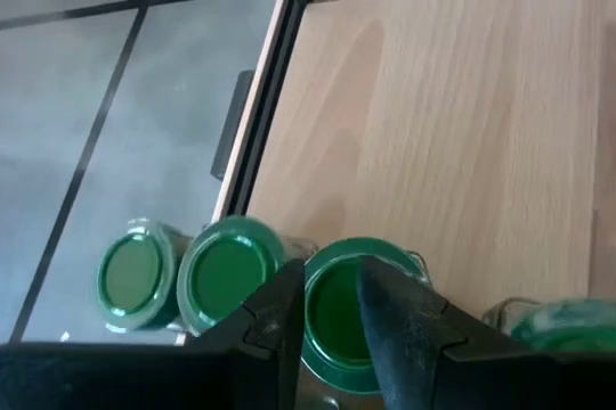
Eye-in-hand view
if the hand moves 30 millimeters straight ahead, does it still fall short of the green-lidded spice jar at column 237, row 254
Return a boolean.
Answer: false
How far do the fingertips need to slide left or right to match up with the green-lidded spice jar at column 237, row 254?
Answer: left 29 millimeters
